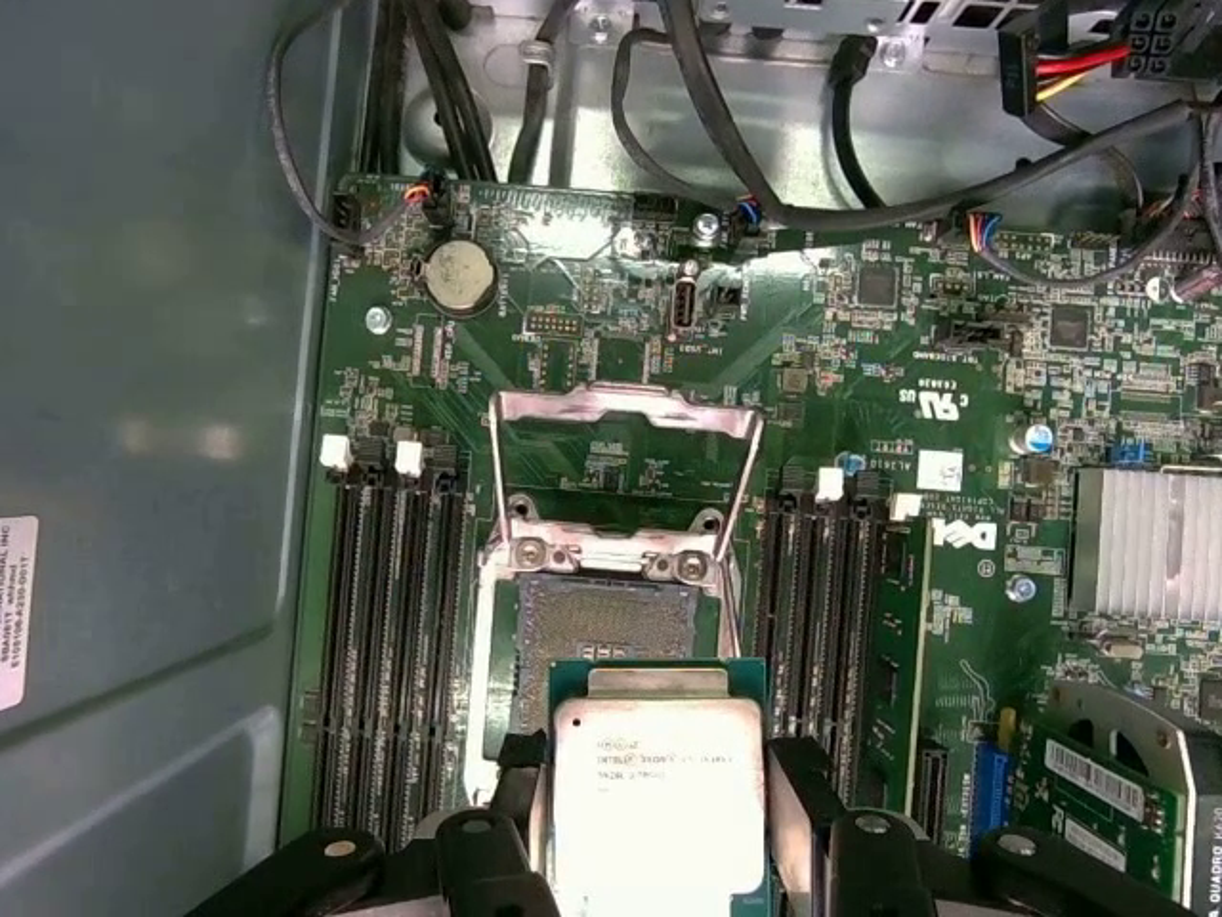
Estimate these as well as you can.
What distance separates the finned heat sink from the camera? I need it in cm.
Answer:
The camera sees the finned heat sink at a depth of 20.9 centimeters.
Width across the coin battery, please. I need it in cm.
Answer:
A gripper closing on the coin battery needs an opening of about 2.0 centimeters.
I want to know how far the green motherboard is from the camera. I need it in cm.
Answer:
The distance from the camera to the green motherboard is 22.3 centimeters.
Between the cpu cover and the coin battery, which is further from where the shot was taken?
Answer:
Of the coin battery and the cpu cover, the one farther from the camera is the coin battery.
